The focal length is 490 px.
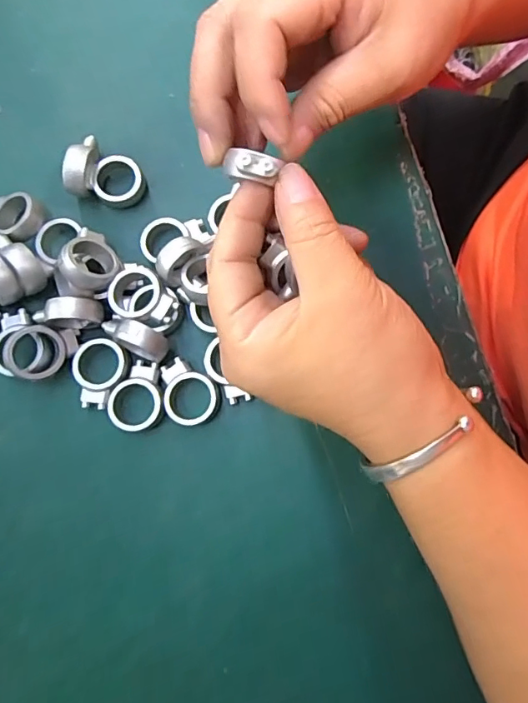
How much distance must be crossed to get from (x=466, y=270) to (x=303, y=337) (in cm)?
22.4

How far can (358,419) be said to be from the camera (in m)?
0.170

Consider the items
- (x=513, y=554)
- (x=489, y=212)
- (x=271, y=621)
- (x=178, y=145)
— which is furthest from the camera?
(x=489, y=212)

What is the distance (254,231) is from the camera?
0.602 feet

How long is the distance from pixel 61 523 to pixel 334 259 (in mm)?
188

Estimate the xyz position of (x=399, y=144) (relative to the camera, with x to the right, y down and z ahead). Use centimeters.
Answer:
(7.7, -11.9, 25.9)

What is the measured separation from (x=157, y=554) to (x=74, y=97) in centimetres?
25.0

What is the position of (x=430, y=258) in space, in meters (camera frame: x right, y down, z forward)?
(0.091, -0.052, 0.252)

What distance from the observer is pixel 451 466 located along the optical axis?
171mm

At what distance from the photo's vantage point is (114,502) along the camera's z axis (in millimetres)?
257

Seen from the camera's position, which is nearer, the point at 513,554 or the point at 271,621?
the point at 513,554

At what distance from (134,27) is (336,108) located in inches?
6.75

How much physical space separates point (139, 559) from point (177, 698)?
60 mm

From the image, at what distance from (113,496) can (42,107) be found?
217mm

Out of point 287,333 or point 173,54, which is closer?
point 287,333

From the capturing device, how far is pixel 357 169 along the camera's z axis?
0.263 m

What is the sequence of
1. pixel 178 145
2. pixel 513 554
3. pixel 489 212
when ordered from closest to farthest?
1. pixel 513 554
2. pixel 178 145
3. pixel 489 212

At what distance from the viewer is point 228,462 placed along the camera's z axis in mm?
254

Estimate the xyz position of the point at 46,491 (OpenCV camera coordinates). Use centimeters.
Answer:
(-10.2, 6.4, 26.0)

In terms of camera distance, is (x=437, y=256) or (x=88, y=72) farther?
(x=88, y=72)

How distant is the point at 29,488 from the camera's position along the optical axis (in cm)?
26.1

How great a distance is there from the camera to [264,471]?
253mm

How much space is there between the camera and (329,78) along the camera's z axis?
182 mm
